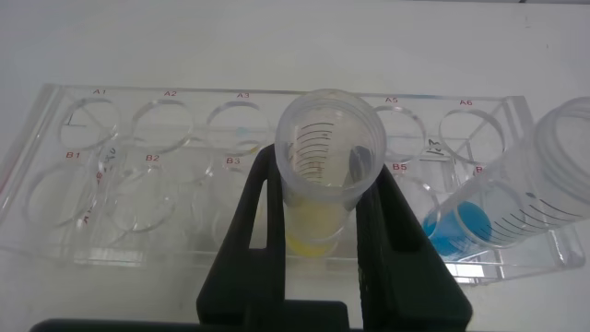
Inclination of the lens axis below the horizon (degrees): 63°
